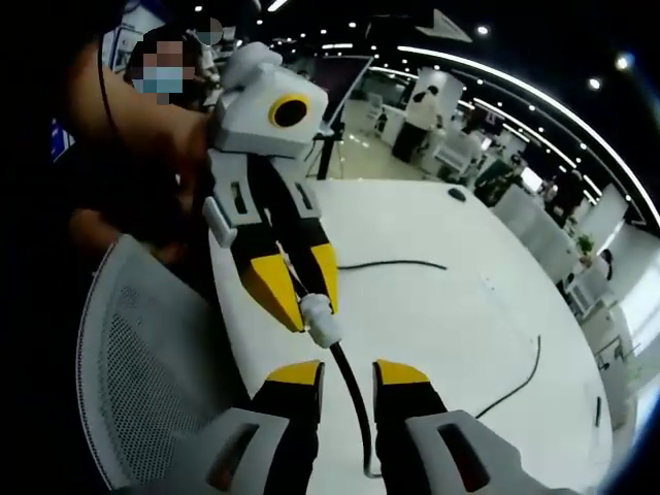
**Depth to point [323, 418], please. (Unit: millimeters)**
Roughly 218 mm

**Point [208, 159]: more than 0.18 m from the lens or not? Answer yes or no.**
No

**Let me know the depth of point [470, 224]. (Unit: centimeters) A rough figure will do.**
Roughly 71 cm

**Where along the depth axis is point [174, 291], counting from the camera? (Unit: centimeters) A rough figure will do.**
Roughly 23 cm

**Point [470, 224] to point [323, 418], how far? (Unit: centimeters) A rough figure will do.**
Roughly 78 cm

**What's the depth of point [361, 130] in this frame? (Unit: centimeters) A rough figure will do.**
Roughly 395 cm

